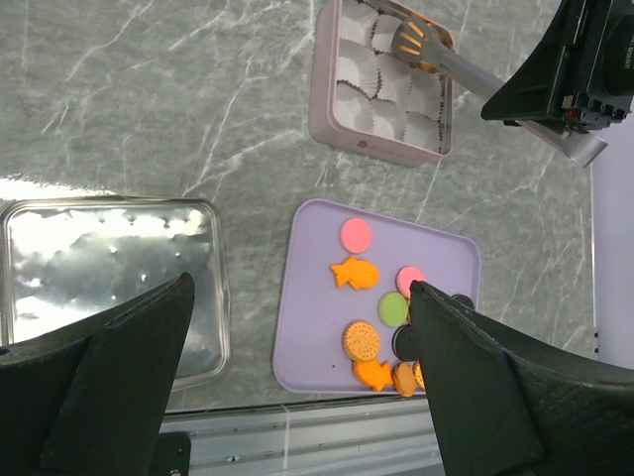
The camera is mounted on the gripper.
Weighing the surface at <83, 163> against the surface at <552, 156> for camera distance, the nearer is the surface at <83, 163>.
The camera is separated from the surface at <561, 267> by 69.2 cm.
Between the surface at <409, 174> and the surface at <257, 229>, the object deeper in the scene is the surface at <409, 174>.
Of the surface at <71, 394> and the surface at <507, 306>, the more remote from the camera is the surface at <507, 306>.
